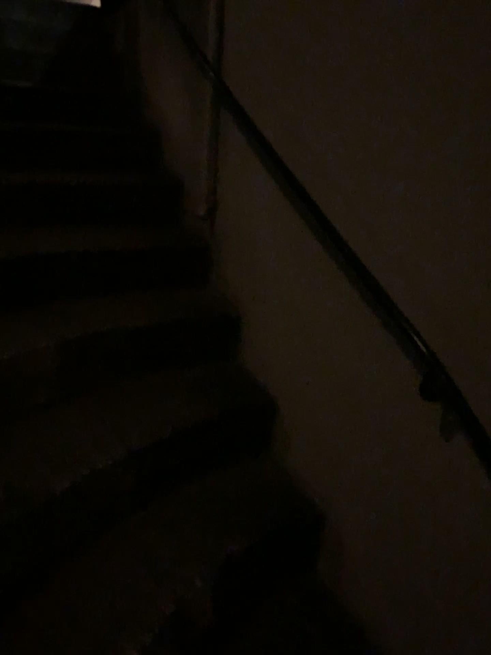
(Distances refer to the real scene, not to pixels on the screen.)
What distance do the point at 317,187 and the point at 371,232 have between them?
0.85 ft

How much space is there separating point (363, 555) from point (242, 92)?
4.56 feet

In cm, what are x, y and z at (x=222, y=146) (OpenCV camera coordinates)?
(-8, -62, 198)

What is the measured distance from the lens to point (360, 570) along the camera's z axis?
1352 millimetres

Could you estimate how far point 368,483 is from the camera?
1297 millimetres

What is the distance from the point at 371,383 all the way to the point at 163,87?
1.77m

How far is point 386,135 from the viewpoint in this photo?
115 centimetres

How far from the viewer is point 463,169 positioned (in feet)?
3.17

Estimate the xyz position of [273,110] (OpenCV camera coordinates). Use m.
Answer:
(0.08, -0.60, 1.59)

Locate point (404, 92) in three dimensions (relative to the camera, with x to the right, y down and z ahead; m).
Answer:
(0.32, -0.45, 1.09)

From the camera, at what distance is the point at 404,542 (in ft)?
3.91

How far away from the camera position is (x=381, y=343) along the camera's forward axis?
4.03 feet

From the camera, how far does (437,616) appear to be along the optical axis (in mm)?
1115

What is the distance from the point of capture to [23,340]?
5.02 feet

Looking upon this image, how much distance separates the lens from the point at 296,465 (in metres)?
1.59

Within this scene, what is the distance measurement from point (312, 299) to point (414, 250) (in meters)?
0.43

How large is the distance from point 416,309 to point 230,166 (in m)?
1.06

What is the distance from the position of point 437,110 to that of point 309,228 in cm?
46
